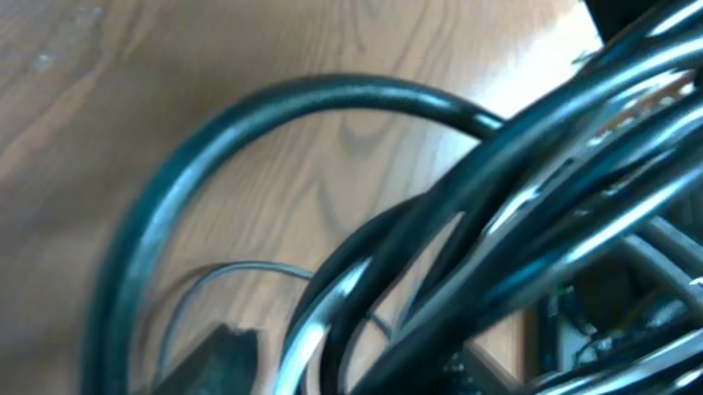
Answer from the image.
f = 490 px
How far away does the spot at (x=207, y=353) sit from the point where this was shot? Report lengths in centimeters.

about 7.8 centimeters

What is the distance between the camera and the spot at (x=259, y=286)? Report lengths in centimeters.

about 32.3 centimeters

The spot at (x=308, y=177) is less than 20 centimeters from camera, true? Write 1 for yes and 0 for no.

0

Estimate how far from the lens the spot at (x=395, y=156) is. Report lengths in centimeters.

about 43.9 centimeters

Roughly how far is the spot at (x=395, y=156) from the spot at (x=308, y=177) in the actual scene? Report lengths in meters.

about 0.093 meters

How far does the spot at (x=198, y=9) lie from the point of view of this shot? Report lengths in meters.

about 0.435 meters

